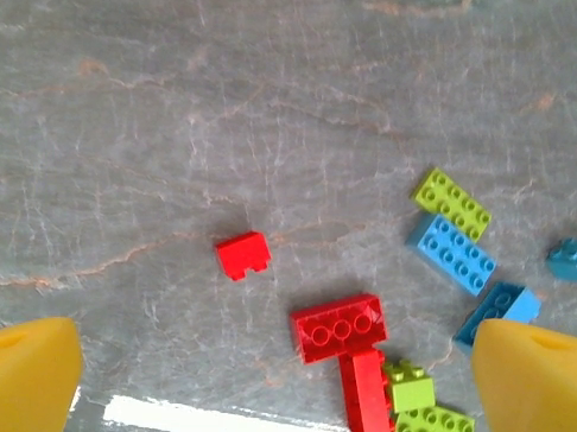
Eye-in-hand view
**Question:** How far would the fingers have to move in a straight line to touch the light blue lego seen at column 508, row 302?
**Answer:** around 12.9 inches

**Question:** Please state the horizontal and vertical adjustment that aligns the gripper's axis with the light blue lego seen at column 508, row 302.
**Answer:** right by 7.1 inches, down by 7.0 inches

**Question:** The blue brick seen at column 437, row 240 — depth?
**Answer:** around 13.8 inches

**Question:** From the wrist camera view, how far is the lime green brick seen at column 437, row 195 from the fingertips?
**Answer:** around 12.0 inches

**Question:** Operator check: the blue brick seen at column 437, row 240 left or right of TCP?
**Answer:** right

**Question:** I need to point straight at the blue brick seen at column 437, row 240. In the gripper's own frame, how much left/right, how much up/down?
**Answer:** right by 4.8 inches, down by 5.1 inches

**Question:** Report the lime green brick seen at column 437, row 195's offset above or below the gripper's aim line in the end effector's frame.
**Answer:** down by 4.2 inches

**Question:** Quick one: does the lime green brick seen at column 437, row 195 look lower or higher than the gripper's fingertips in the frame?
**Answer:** higher

